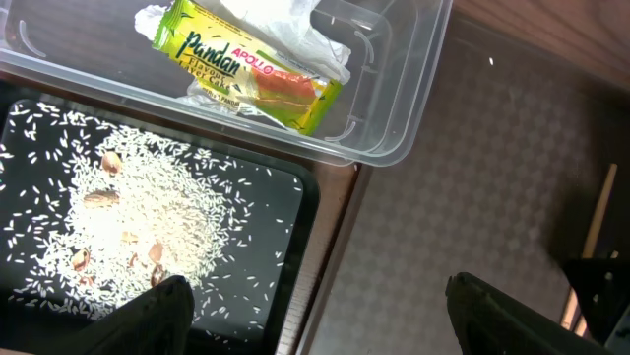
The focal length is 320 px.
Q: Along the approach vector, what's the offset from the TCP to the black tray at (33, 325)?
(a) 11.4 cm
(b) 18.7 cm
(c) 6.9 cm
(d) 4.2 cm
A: (a) 11.4 cm
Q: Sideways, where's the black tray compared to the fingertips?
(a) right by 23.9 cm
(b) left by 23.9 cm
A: (b) left by 23.9 cm
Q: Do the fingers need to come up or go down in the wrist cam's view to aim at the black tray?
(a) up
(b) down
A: (b) down
